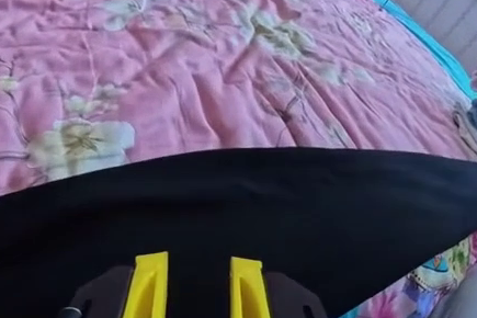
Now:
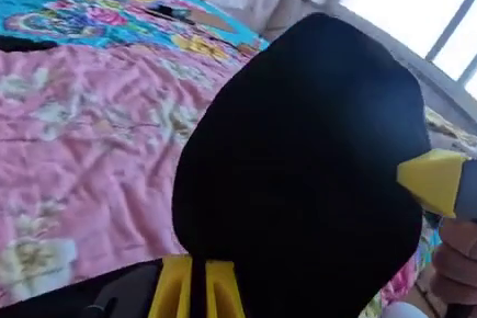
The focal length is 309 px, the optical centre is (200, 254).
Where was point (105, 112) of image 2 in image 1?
[179, 8]
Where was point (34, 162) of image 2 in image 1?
[95, 47]
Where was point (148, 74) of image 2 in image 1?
out of view
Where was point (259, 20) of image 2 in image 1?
out of view
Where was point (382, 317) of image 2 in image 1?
[468, 275]
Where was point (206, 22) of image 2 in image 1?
out of view
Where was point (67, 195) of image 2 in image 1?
[129, 81]
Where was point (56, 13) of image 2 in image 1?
out of view
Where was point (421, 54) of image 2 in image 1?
out of view
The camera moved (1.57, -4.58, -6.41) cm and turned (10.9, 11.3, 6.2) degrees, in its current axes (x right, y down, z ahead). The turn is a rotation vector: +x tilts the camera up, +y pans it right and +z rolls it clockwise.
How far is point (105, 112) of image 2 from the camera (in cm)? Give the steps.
In image 1: (179, 8)
Lens distortion: too large to triangulate
Estimated depth ~ 53.8 cm
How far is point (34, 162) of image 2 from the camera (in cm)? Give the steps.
In image 1: (95, 47)
Lens distortion: too large to triangulate
Estimated depth ~ 40.1 cm
